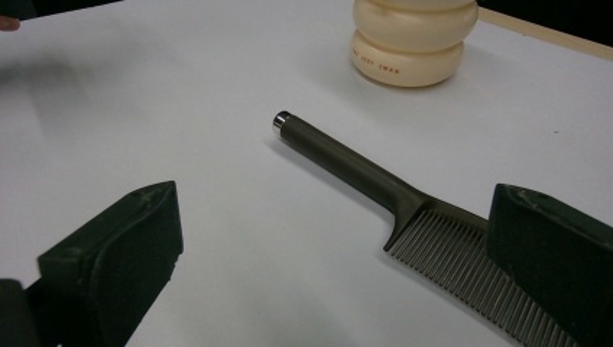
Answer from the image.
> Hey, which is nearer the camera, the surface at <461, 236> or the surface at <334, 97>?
the surface at <461, 236>
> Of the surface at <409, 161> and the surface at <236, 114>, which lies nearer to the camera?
the surface at <409, 161>
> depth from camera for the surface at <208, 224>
18.6 cm
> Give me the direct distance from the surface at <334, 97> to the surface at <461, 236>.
15.7 cm
